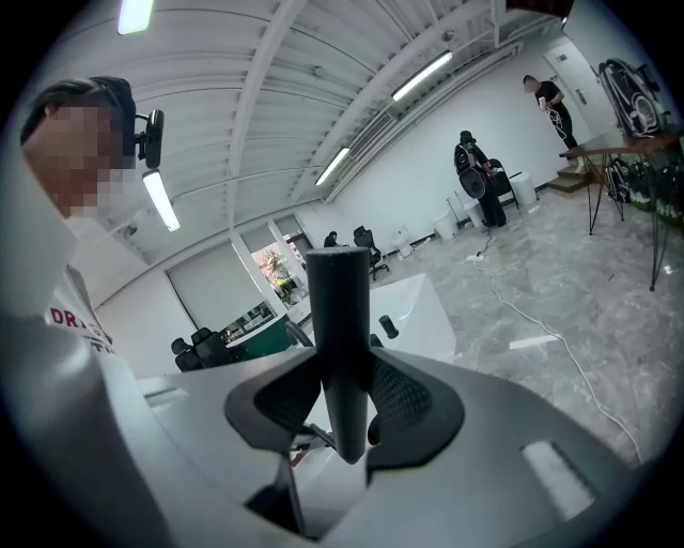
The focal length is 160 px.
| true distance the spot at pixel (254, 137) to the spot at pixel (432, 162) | 3.35 metres. |
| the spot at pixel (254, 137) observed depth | 1.63 metres. |
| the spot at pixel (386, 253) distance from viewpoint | 4.65 metres. |
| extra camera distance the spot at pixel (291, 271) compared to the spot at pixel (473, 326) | 2.93 metres. |
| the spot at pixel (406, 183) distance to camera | 3.40 metres. |
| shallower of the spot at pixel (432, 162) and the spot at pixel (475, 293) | The spot at pixel (475, 293). |
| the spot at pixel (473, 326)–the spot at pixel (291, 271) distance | 3.73 metres. |
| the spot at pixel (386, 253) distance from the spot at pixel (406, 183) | 2.00 metres. |
